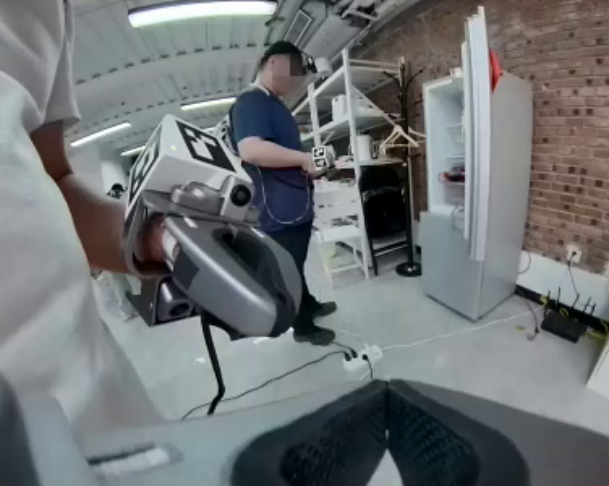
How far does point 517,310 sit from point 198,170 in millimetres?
1879

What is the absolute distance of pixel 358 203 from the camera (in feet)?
7.18

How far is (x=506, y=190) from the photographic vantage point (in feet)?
3.48

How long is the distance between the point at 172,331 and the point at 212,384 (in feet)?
2.87

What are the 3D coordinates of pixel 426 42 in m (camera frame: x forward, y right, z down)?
(1.714, 0.953, -1.866)

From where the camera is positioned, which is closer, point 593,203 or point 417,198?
point 593,203

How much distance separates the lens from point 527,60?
953 millimetres

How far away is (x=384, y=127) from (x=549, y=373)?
2.60m

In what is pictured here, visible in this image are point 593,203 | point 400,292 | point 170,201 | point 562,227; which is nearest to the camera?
point 170,201

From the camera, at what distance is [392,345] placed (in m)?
1.32

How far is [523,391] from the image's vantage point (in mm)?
728

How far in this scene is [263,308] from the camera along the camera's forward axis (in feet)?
0.42

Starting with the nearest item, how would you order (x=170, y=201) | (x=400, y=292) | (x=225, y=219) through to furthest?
(x=170, y=201), (x=225, y=219), (x=400, y=292)

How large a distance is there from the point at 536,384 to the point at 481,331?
1.592 feet

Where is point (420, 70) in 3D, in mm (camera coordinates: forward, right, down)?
(1876, 959, -1656)

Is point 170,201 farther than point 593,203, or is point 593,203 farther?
point 593,203

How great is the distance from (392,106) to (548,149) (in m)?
1.66

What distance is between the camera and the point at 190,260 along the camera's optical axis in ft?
0.47

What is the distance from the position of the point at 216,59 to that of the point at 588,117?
15.241 ft

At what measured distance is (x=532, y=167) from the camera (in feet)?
3.70

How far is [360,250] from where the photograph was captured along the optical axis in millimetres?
2403

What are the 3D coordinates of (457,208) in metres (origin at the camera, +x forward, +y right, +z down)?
(1.314, 0.929, -0.235)

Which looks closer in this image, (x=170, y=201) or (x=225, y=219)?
(x=170, y=201)
